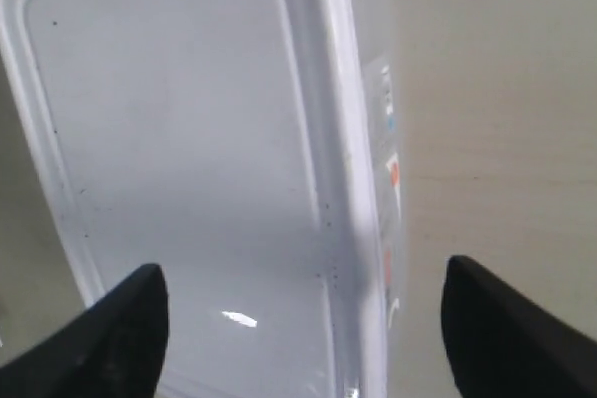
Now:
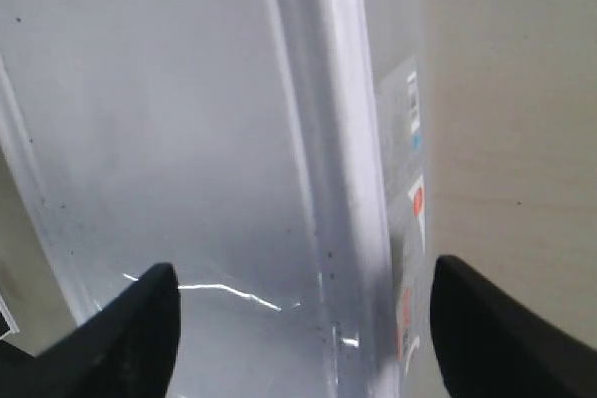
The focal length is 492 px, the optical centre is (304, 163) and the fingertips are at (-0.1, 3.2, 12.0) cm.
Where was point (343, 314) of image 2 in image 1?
[338, 259]
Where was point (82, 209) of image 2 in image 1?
[101, 193]
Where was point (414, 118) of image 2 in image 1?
[388, 103]
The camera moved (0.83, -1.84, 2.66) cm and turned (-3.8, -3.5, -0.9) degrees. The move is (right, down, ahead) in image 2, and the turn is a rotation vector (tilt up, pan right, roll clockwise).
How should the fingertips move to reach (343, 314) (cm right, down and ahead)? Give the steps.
In image 1: (338, 259)
Lens distortion: small
Without the rotation = (338, 259) rotated by (3.8, 3.5, 0.9) degrees = (367, 227)
Parallax in y = 227 - 314 = -87 px
Pixels from centre = 227 - 163 = 64 px
Depth = (focal length × move down - pixels from centre × move ahead) / parallax = (492 × (-1.84) - 64 × 2.66) / (-87) = (-905.28 - 170.24) / (-87) = -1075.52 / (-87) = 12.4 cm
Right of the camera = (x - centre x) × depth / focal length = (343 - 304) × 12.4 / 492 = 1.0 cm
Down from the camera = (y - centre y) × depth / focal length = (314 - 163) × 12.4 / 492 = 3.8 cm
From the fingertips = (right, down, depth) - fingertips = (1.0, 3.8, 12.4) - (-0.1, 3.2, 12.0) = (1.1, 0.6, 0.4) cm
If I closed now, would that point be between the fingertips? yes
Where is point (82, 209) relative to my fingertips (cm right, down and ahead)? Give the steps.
In image 1: (101, 193)
Lens distortion: small
Without the rotation = (101, 193) rotated by (3.8, 3.5, 0.9) degrees = (135, 157)
Parallax in x = 135 - 82 = 53 px
Pixels from centre = 135 - 304 = -169 px
Depth = (focal length × move right - pixels from centre × move ahead) / parallax = (492 × 0.83 - (-169) × 2.66) / 53 = (408.36 - (-449.54)) / 53 = 857.9 / 53 = 16.2 cm
Right of the camera = (x - centre x) × depth / focal length = (82 - 304) × 16.2 / 492 = -7.3 cm
Down from the camera = (y - centre y) × depth / focal length = (209 - 163) × 16.2 / 492 = 1.5 cm
From the fingertips = (right, down, depth) - fingertips = (-7.3, 1.5, 16.2) - (-0.1, 3.2, 12.0) = (-7.2, -1.7, 4.2) cm
If I closed now, would that point be between the fingertips? no
